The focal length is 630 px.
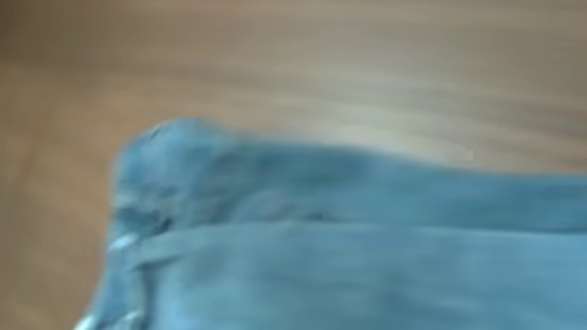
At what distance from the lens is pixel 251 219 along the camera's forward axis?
0.316 meters

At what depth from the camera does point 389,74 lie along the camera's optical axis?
1.187ft

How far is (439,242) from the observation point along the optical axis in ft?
0.960

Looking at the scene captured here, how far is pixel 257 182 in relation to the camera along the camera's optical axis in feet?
1.048

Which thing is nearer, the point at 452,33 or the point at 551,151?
the point at 551,151

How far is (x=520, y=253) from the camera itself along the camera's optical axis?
11.00 inches

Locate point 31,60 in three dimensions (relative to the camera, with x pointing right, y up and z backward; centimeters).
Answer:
(-24.5, 9.7, -60.5)

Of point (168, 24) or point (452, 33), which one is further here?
point (168, 24)

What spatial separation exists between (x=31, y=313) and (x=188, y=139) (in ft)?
0.779

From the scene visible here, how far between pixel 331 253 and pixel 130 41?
0.304 m

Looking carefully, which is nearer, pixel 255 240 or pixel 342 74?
pixel 255 240

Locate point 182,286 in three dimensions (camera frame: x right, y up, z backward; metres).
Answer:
(-0.057, -0.064, -0.325)

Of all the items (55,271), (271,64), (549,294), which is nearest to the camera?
(549,294)

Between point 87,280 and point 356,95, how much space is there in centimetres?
23.7

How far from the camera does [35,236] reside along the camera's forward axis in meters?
0.507

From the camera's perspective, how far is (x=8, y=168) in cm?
56.4

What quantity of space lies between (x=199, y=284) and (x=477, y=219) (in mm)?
142

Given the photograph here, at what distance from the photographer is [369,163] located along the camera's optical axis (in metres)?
0.315

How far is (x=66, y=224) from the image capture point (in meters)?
0.488

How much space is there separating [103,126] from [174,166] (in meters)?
0.191

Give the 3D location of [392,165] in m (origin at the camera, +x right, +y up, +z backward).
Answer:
(0.050, 0.000, -0.314)

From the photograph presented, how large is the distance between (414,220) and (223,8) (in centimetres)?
24.5

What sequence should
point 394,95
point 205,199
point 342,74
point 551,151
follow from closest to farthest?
point 551,151
point 205,199
point 394,95
point 342,74
